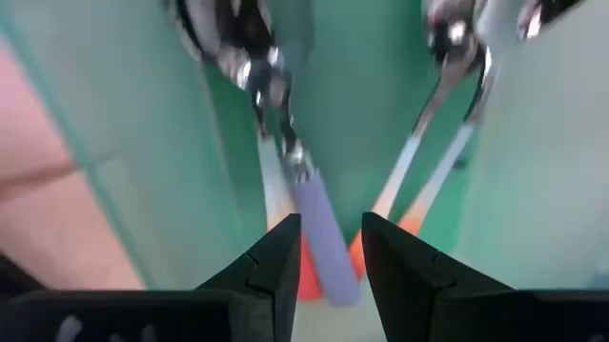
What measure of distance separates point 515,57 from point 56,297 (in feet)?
0.47

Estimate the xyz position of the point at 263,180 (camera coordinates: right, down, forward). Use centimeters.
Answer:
(-1.6, 0.4, 12.0)

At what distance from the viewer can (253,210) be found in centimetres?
13.8

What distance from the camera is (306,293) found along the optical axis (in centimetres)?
15.5

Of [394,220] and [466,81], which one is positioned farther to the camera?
[394,220]

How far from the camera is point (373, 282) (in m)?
0.09

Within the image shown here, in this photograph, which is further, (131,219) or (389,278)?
(131,219)

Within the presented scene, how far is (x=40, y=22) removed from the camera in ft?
0.32

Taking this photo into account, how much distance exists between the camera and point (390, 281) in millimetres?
80

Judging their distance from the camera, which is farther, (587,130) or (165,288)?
(165,288)

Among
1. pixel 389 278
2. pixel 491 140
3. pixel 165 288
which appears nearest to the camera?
pixel 389 278

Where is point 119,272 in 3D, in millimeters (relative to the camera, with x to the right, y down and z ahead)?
(-94, 52, 156)

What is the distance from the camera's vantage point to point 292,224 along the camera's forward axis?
0.304 feet

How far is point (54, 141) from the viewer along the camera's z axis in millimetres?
117

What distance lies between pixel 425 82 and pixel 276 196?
71mm

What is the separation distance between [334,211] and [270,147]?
0.150 ft

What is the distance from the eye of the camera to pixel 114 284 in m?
0.16

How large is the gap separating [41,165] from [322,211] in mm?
113

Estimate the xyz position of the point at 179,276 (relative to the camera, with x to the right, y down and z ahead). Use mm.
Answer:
(-64, 55, 159)

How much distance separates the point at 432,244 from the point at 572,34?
0.346 ft

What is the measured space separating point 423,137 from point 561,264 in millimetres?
142

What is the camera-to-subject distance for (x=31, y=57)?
0.10 metres

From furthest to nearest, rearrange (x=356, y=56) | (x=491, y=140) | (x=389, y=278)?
(x=491, y=140) → (x=356, y=56) → (x=389, y=278)
